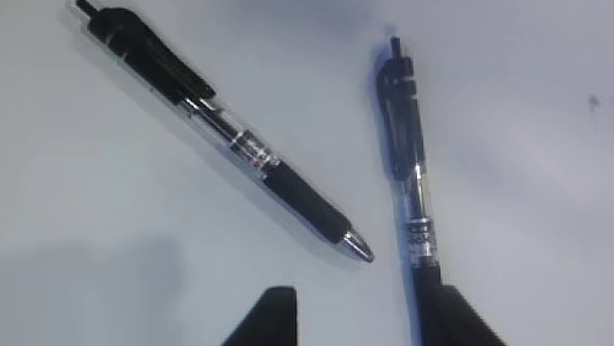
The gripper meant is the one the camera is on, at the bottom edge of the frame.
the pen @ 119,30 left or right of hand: left
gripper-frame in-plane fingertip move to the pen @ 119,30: 8.8 centimetres left, 4.0 centimetres up
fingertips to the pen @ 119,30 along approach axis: 12.5 centimetres
